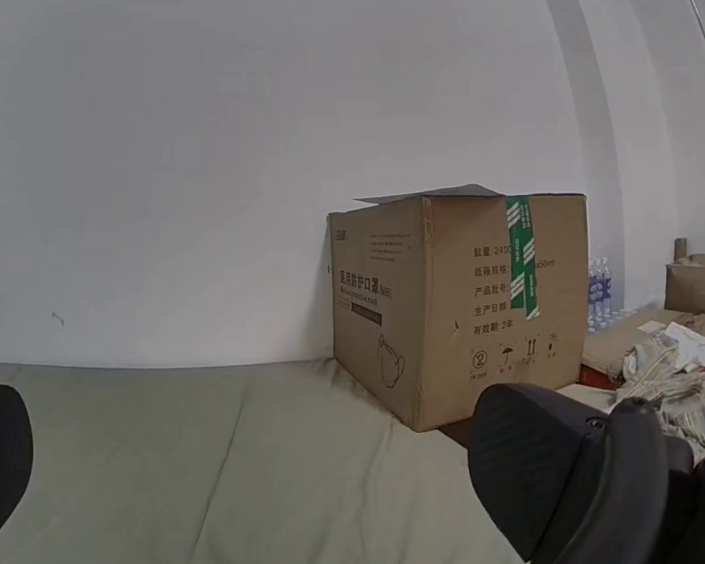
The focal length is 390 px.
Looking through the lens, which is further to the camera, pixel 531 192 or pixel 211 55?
pixel 531 192

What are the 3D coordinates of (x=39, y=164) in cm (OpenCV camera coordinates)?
(-99.3, -34.8, 94.0)

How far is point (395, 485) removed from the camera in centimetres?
62.6

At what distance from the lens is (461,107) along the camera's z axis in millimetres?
1503

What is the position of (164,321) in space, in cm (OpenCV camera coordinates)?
(-58.7, 14.3, 115.5)

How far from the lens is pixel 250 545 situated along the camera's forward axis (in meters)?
0.459

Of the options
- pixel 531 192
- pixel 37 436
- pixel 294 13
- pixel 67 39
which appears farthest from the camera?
pixel 531 192

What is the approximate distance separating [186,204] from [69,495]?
0.919m

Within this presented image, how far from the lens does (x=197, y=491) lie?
1.850 feet

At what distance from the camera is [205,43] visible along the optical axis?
1.103m

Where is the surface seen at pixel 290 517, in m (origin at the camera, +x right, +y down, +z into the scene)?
(-0.070, 0.357, 0.532)

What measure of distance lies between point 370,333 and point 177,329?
60.7cm

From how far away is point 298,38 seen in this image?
48.17 inches

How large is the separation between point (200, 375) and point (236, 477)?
570 millimetres

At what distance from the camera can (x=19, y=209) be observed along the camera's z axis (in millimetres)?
931

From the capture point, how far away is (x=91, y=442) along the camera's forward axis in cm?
64.2

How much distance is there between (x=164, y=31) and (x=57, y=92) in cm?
44.0

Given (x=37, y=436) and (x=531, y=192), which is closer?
(x=37, y=436)

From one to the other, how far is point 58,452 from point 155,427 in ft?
0.734

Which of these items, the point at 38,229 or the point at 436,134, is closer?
the point at 38,229

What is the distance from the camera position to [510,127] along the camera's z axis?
1616 millimetres

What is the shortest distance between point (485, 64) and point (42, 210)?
186.9 centimetres

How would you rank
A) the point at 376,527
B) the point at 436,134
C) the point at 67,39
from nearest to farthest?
the point at 376,527, the point at 67,39, the point at 436,134
